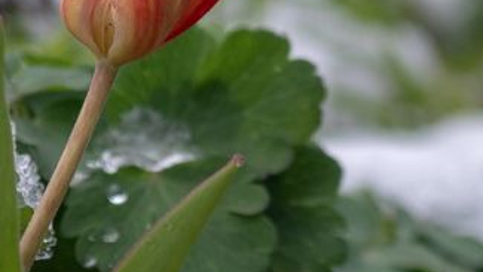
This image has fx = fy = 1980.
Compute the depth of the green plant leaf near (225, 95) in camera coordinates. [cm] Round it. 46 centimetres
